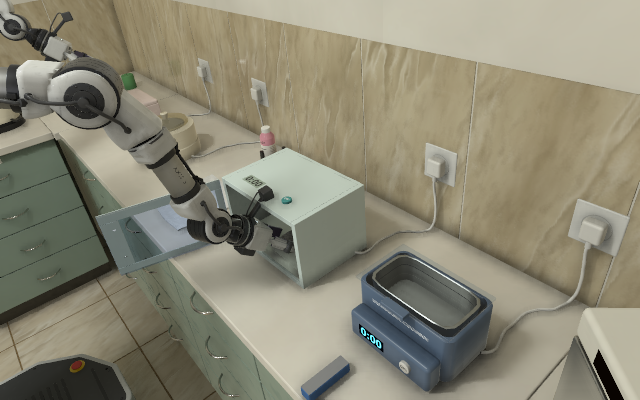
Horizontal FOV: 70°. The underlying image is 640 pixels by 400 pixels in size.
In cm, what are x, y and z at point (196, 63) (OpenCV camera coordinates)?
(-48.2, -53.3, 177.9)

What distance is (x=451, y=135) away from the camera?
0.94m

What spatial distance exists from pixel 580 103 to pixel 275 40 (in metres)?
0.84

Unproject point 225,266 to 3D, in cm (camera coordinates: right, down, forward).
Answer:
(-21.6, 15.2, 104.3)

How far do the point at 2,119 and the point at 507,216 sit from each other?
6.336 ft

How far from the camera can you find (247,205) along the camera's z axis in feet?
3.64

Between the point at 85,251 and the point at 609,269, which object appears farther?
the point at 85,251

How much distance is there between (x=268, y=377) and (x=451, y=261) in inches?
18.03

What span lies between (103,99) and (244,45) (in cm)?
83.3

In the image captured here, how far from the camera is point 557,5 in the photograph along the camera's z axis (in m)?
0.69

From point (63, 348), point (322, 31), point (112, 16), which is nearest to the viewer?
point (322, 31)

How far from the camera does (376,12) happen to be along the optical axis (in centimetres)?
96.6

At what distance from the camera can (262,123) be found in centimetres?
152.9

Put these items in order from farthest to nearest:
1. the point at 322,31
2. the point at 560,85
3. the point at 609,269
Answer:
the point at 322,31 → the point at 609,269 → the point at 560,85

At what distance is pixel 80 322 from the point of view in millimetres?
2035

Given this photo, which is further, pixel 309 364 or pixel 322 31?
pixel 322 31

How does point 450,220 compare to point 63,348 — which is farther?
point 63,348

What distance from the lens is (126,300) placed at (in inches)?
83.73

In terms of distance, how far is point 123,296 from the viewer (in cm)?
215.1

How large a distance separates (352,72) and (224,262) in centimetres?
54.5

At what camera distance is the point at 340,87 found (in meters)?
1.16

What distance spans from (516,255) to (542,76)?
0.38 m

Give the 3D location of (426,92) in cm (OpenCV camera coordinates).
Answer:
(22.2, -22.4, 94.9)
